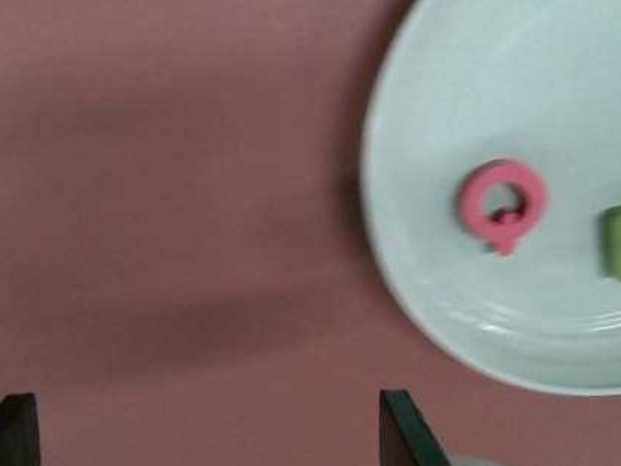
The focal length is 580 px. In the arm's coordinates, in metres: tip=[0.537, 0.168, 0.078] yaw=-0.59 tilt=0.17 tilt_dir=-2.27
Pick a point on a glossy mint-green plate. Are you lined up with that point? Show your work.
Glossy mint-green plate: at (560, 50)
Where the gripper would land: (222, 277)
Gap right in the image ≈ 0.129 m
Gap up in the image ≈ 0.091 m
Image right, in the arm's axes = (cos(yaw), sin(yaw)) = (cos(-0.59), sin(-0.59)) = (0.831, -0.556)
Image up, in the arm's axes = (-sin(yaw), cos(yaw)) = (0.556, 0.831)
Move = gap right · image right + gap up · image up = 0.129 · (0.831, -0.556) + 0.091 · (0.556, 0.831) = (0.158, 0.004) m
New position = tip + move = (0.537, 0.168) + (0.158, 0.004) = (0.695, 0.172) m
Length of the move = √(0.158² + 0.004²) = 0.158 m
Lined up (within 0.02 m)? 0.158 ≥ 0.02, so no
